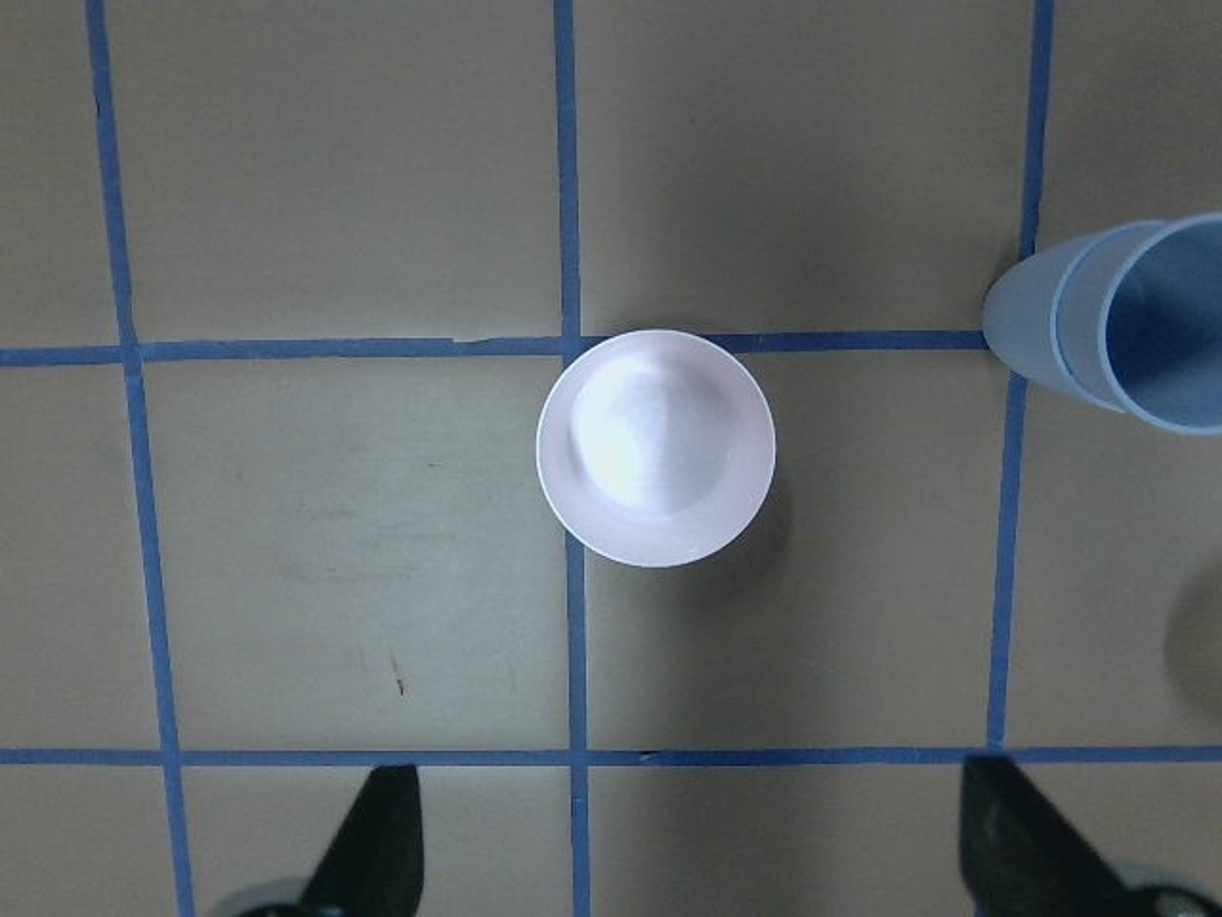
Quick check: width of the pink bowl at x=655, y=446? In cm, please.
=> Looks like 11.9 cm.
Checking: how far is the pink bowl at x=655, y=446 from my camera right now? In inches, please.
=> Somewhere near 19.0 in.
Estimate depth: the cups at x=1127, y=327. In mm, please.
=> 431 mm or so.
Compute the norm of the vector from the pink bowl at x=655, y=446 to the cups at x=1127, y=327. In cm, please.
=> That's roughly 24.0 cm.
